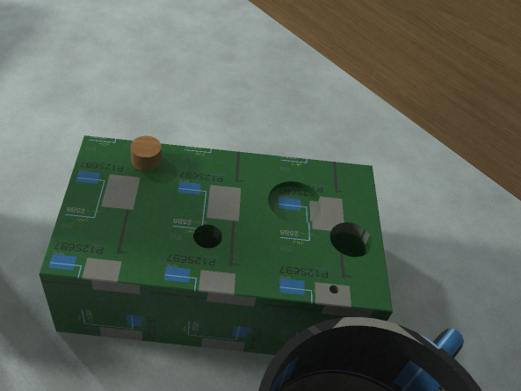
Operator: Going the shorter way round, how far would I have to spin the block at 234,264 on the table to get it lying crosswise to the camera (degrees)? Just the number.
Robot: 1
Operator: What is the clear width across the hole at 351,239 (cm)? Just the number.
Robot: 2.1
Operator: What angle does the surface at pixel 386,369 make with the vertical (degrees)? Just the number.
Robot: 0
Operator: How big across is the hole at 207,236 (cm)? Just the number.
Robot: 1.4
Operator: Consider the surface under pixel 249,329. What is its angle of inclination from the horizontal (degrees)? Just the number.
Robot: 90
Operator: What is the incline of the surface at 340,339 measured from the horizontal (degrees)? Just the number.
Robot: 90
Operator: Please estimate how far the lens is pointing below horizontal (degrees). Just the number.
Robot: 49
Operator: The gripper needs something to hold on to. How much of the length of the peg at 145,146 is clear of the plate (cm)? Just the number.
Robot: 1.1
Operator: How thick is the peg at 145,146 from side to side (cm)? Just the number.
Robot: 1.6
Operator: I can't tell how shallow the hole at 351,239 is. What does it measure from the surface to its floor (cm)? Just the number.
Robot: 2.2
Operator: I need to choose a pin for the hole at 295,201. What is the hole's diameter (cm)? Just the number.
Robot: 2.9
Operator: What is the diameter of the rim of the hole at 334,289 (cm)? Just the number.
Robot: 0.4
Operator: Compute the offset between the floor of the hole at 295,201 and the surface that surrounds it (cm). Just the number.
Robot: 0.4
